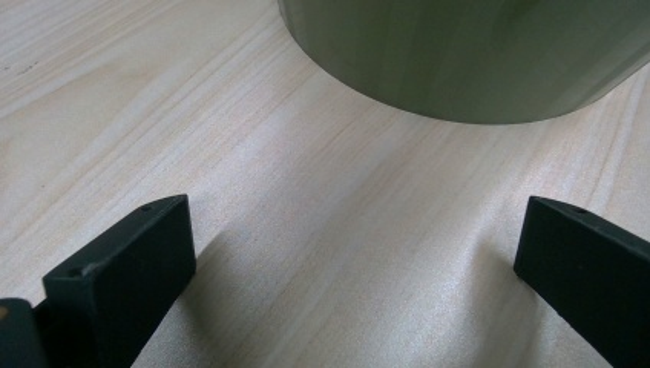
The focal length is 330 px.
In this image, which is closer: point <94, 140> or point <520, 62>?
point <520, 62>

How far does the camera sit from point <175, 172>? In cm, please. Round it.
11 centimetres

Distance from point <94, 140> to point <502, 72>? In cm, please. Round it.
14 centimetres

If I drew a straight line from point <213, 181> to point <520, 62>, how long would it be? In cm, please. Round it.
10 centimetres

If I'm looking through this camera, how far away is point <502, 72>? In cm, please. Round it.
10 centimetres

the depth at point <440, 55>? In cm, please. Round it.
10 centimetres

